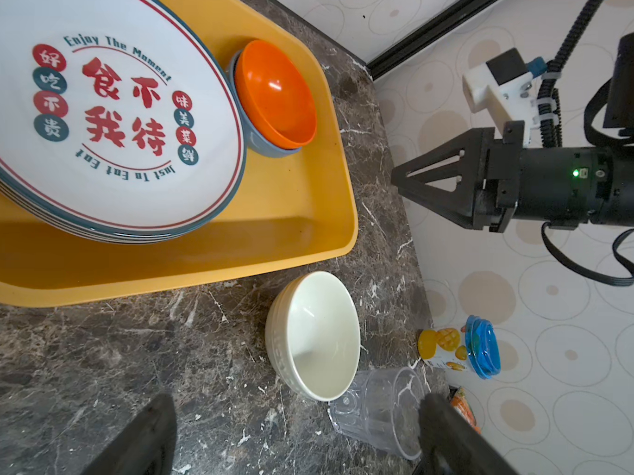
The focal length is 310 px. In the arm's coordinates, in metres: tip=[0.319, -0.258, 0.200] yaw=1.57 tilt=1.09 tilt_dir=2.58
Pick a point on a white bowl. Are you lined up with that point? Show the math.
White bowl: at (312, 329)
Going straight down, the gripper lands at: (97, 391)
Gap right in the picture ~ 0.202 m
Gap up in the picture ~ 0.051 m
Picture right, in the arm's axes = (cos(yaw), sin(yaw)) = (cos(1.57), sin(1.57)) = (0.001, 1.000)
Picture up, in the arm's axes = (-sin(yaw), cos(yaw)) = (-1.000, 0.001)
Move = gap right * picture right + gap up * picture up = 0.202 * (0.001, 1.000) + 0.051 * (-1.000, 0.001) = (-0.051, 0.202) m
Target = tip + move = (0.319, -0.258) + (-0.051, 0.202) = (0.268, -0.056) m
Distance to move = sqrt((-0.051)**2 + 0.202**2) = 0.208 m
Lined up (within 0.02 m)? 0.208 >= 0.02, so no
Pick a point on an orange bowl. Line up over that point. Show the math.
Orange bowl: at (272, 88)
Going straight down, the gripper lands at: (97, 391)
Gap right in the picture ~ 0.107 m
Gap up in the picture ~ 0.300 m
Picture right, in the arm's axes = (cos(yaw), sin(yaw)) = (cos(1.57), sin(1.57)) = (0.001, 1.000)
Picture up, in the arm's axes = (-sin(yaw), cos(yaw)) = (-1.000, 0.001)
Move = gap right * picture right + gap up * picture up = 0.107 * (0.001, 1.000) + 0.300 * (-1.000, 0.001) = (-0.300, 0.107) m
Target = tip + move = (0.319, -0.258) + (-0.300, 0.107) = (0.019, -0.151) m
Distance to move = sqrt((-0.300)**2 + 0.107**2) = 0.319 m
Lined up to begin with (within 0.02 m)? 0.319 >= 0.02, so no
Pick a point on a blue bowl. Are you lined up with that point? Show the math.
Blue bowl: at (256, 142)
Going straight down, the gripper lands at: (97, 391)
Gap right in the picture ~ 0.095 m
Gap up in the picture ~ 0.225 m
Picture right, in the arm's axes = (cos(yaw), sin(yaw)) = (cos(1.57), sin(1.57)) = (0.001, 1.000)
Picture up, in the arm's axes = (-sin(yaw), cos(yaw)) = (-1.000, 0.001)
Move = gap right * picture right + gap up * picture up = 0.095 * (0.001, 1.000) + 0.225 * (-1.000, 0.001) = (-0.225, 0.095) m
Target = tip + move = (0.319, -0.258) + (-0.225, 0.095) = (0.094, -0.163) m
Distance to move = sqrt((-0.225)**2 + 0.095**2) = 0.244 m
Lined up (within 0.02 m)? 0.244 >= 0.02, so no
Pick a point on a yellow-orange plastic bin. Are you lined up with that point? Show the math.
Yellow-orange plastic bin: at (287, 223)
Going straight down, the gripper lands at: (97, 391)
Gap right in the picture ~ 0.175 m
Gap up in the picture ~ 0.171 m
Picture right, in the arm's axes = (cos(yaw), sin(yaw)) = (cos(1.57), sin(1.57)) = (0.001, 1.000)
Picture up, in the arm's axes = (-sin(yaw), cos(yaw)) = (-1.000, 0.001)
Move = gap right * picture right + gap up * picture up = 0.175 * (0.001, 1.000) + 0.171 * (-1.000, 0.001) = (-0.171, 0.175) m
Target = tip + move = (0.319, -0.258) + (-0.171, 0.175) = (0.148, -0.083) m
Distance to move = sqrt((-0.171)**2 + 0.175**2) = 0.245 m
Lined up (within 0.02 m)? 0.245 >= 0.02, so no
